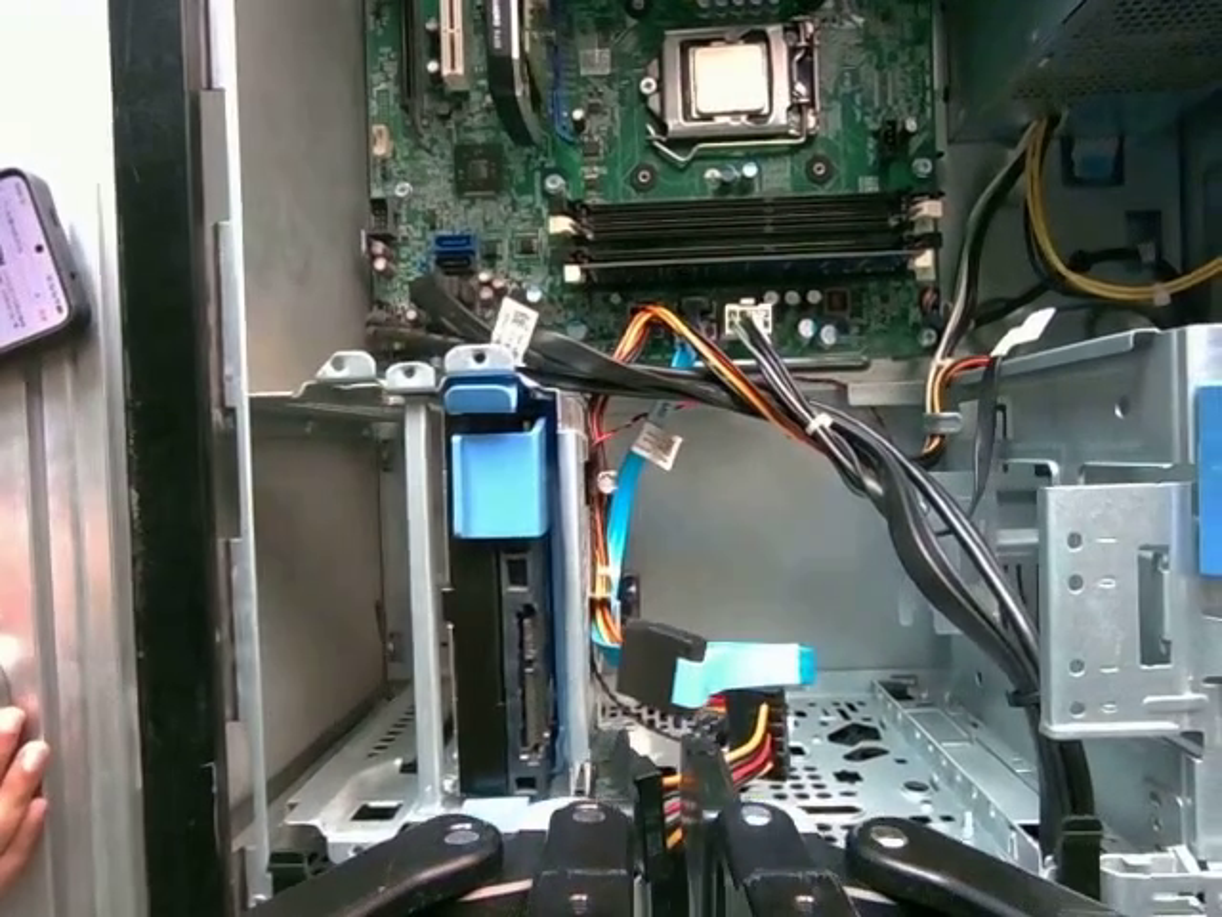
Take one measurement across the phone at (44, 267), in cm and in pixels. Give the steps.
Actual size ≈ 7.4 cm
Opposite edges: (44, 182), (44, 339)
Size in pixels = 339 − 182 = 157 px
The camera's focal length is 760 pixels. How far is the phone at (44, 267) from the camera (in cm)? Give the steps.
Distance = focal length × actual size / size in pixels = 760 × 7.4 / 157 = 35.8 cm
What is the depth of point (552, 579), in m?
0.202
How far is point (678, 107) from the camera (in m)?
0.319
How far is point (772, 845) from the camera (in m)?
0.101
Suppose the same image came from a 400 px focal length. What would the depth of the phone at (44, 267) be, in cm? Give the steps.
Distance = focal length × actual size / size in pixels = 400 × 7.4 / 157 = 18.9 cm
